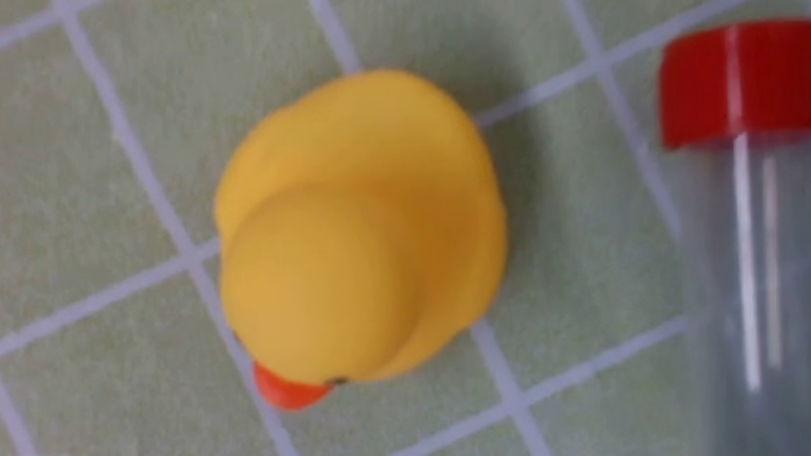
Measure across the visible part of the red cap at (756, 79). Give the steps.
True size ≈ 1.9 cm
Edges: (753, 20), (760, 143)
Size in the image = √((760 − 753)² + (143 − 20)²) = 123 px
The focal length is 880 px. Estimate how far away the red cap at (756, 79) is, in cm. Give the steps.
Distance = focal length × true size / size in the image = 880 × 1.9 / 123 = 13.6 cm
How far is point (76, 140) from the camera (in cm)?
15.5
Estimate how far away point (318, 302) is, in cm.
11.6
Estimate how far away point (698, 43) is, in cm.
14.2
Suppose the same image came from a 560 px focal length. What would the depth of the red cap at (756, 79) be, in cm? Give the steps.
Distance = focal length × true size / size in the image = 560 × 1.9 / 123 = 8.7 cm
